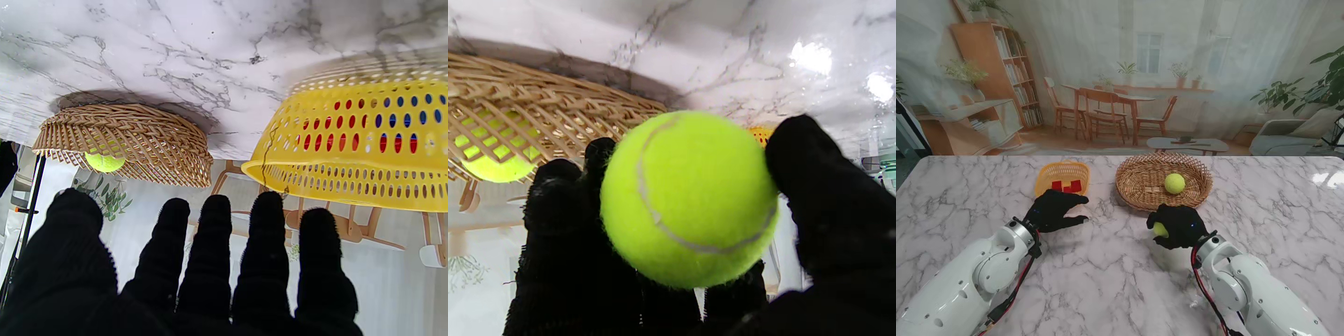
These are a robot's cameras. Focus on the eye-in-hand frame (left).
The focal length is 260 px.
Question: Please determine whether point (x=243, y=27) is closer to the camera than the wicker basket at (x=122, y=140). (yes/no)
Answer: yes

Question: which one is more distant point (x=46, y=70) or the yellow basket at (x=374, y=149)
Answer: point (x=46, y=70)

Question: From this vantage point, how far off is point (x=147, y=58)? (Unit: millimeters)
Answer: ~203 millimeters

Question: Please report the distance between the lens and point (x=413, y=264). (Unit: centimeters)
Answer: ~62.3 centimeters

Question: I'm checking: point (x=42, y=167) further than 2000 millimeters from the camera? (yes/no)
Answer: no

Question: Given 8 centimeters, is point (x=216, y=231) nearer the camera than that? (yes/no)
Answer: no

